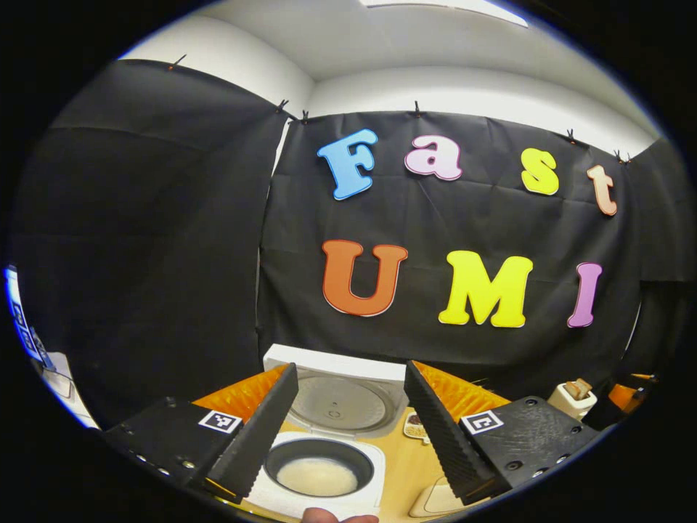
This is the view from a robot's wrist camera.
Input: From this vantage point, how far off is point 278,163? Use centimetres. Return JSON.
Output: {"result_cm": 91.6}
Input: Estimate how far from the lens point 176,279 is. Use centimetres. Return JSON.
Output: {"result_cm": 61.7}
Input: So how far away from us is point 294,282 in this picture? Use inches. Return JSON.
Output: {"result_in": 33.5}
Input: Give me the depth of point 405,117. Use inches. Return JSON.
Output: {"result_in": 31.4}
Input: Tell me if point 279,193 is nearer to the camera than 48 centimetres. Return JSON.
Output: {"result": false}
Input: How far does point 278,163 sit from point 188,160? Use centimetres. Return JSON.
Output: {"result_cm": 42.4}
